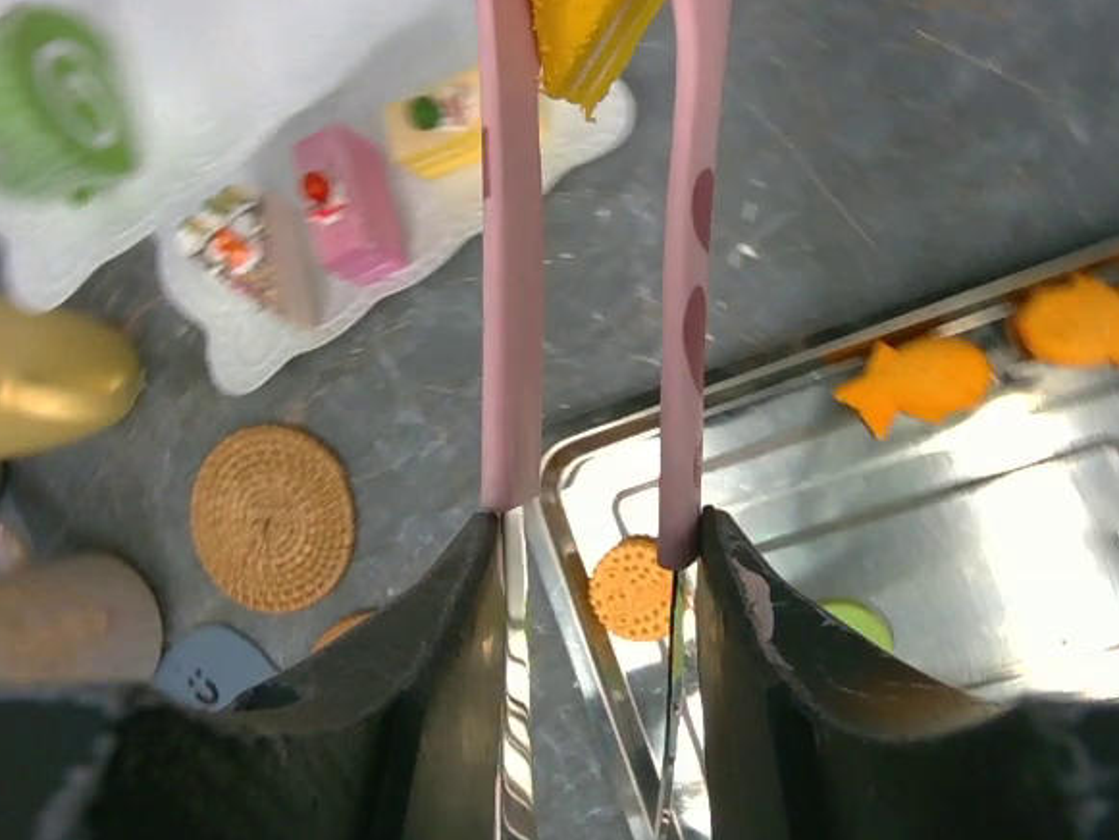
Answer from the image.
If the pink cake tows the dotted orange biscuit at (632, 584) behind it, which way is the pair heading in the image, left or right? Left.
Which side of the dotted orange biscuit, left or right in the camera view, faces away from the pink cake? Right.
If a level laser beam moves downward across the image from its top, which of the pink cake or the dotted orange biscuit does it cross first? The pink cake.
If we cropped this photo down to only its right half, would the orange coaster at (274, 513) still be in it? No.
